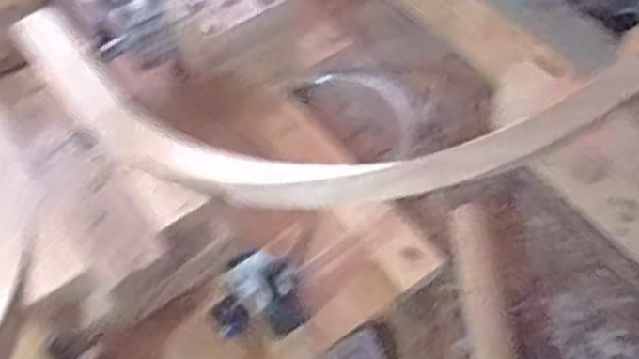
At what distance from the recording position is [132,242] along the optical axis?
624mm

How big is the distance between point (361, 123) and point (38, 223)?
0.328m

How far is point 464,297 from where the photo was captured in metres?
0.660

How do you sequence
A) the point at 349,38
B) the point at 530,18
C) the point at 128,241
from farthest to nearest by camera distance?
1. the point at 349,38
2. the point at 530,18
3. the point at 128,241

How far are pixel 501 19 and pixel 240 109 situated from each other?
29.0cm

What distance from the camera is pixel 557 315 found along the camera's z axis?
0.661 metres

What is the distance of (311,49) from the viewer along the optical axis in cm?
83.3

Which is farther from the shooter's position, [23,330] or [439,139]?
[439,139]

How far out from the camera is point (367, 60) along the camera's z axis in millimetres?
846

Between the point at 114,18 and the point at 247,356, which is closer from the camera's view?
the point at 247,356

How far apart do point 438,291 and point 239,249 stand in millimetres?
190

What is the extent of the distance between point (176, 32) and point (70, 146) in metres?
0.170

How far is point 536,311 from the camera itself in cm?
66.3

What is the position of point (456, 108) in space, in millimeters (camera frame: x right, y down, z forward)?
(153, -79, 812)

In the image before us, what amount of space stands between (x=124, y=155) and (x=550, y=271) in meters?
0.407

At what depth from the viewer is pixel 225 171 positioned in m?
0.643

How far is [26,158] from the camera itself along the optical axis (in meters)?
0.684

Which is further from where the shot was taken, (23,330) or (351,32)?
(351,32)

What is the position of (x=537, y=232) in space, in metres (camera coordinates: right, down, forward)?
(0.213, 0.052, 0.711)

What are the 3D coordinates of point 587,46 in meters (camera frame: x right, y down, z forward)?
(0.266, -0.132, 0.712)

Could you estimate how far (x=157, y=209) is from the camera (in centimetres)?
63.8

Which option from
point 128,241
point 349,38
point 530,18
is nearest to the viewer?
point 128,241

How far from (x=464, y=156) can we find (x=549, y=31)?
0.730ft
